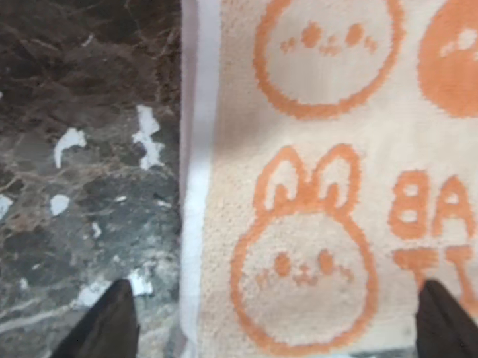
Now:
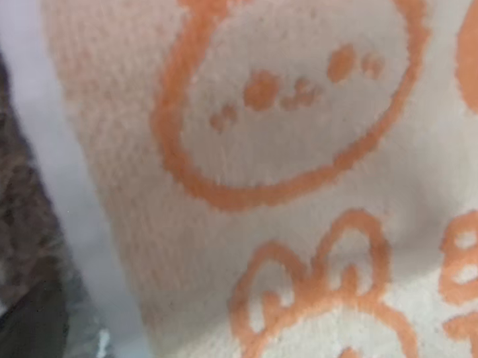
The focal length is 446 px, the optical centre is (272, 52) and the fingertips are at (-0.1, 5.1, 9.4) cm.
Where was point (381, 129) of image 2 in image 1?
[370, 90]
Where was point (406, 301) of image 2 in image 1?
[365, 222]
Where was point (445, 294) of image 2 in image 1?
[392, 227]
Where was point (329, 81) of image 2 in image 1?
[346, 44]
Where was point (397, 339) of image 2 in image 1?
[359, 252]
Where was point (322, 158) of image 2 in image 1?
[333, 97]
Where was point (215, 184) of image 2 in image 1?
[273, 88]
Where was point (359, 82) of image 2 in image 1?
[362, 52]
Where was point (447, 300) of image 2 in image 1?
[394, 232]
